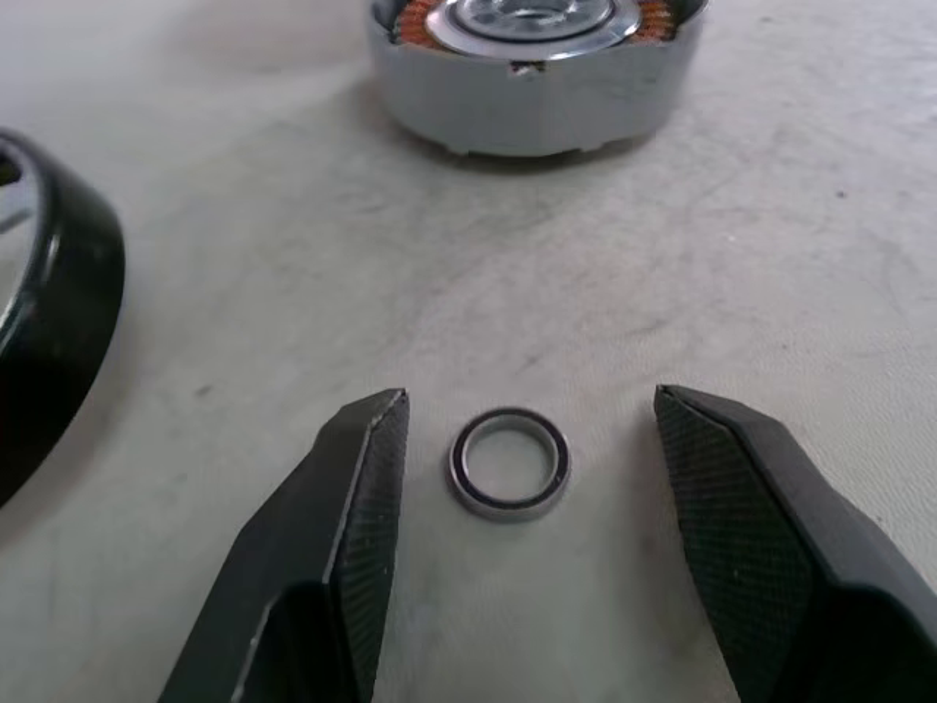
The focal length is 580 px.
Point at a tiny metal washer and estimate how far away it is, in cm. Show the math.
Location: (524, 421)
Opposite edges: (450, 464), (570, 464)
Apparent size = 570 - 450 = 120 px
Actual size: about 2.1 cm
Distance from the camera = focal length * actual size / apparent size = 580 * 2.1 / 120 = 10.2 cm
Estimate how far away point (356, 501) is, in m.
0.08
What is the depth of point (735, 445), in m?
0.08
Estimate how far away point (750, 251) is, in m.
0.14
